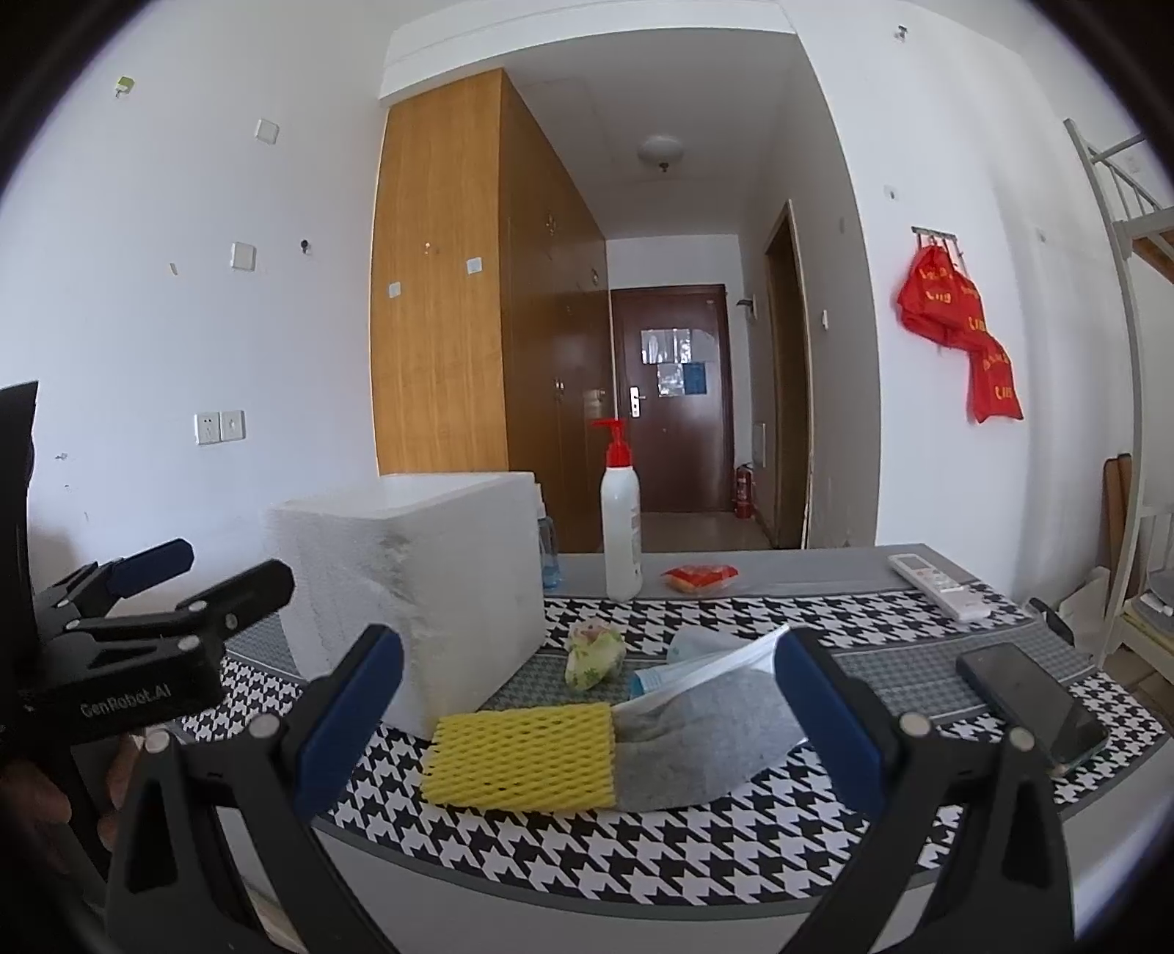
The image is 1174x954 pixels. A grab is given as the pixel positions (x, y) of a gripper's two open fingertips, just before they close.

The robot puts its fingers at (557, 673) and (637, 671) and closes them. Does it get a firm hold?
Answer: Yes

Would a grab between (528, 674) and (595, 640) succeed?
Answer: No

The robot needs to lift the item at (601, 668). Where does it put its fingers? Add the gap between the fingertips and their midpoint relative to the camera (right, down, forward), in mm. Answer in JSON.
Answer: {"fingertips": [[558, 660], [633, 669]], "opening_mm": 65, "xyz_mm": [6, 135, 351]}

